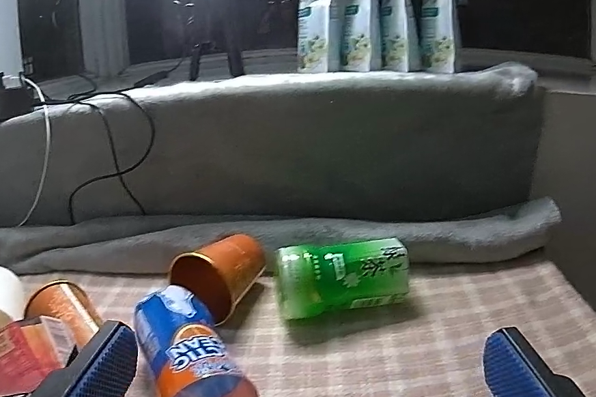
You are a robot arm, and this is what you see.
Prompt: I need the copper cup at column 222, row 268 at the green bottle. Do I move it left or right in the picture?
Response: right

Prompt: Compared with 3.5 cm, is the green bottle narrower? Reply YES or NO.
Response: NO

